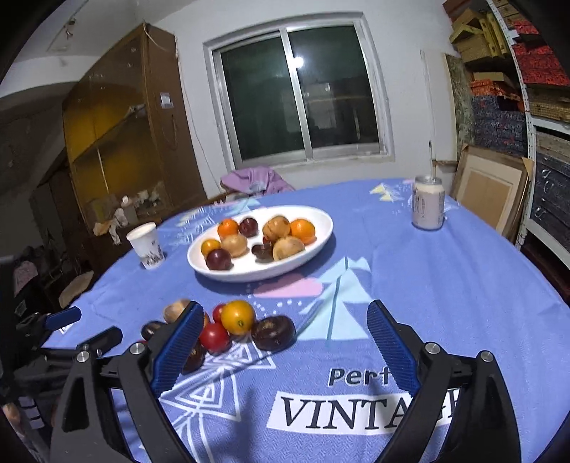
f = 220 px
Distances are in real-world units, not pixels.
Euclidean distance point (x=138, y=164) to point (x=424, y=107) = 218.2 centimetres
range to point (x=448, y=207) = 36.9 centimetres
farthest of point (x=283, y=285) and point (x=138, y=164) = Point (x=138, y=164)
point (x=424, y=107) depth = 103.4 centimetres
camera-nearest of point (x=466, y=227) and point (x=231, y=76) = Point (x=466, y=227)
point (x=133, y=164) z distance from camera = 141.8 centimetres
